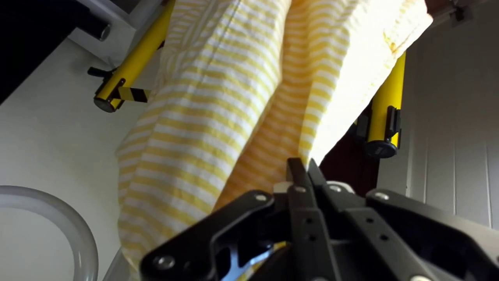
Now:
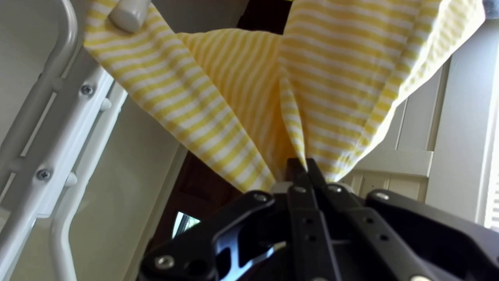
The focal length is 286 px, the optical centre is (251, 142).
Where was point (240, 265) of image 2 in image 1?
moved
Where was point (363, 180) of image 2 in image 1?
out of view
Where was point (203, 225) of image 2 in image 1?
on the gripper
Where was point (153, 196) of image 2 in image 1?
out of view
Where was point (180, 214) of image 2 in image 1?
out of view
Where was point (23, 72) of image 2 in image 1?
[70, 195]
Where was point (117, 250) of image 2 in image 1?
out of view
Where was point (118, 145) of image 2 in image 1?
hidden
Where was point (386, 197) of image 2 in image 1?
on the gripper
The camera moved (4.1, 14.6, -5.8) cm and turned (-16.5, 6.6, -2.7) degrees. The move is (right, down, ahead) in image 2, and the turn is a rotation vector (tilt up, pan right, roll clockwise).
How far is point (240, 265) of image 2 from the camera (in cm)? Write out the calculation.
Same point in image 1: it moved, so can't triangulate
Depth by eye ≈ 11.0 cm
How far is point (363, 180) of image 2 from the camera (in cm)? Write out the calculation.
Same point in image 1: out of view, so can't triangulate
Depth by eye ≈ 93.1 cm
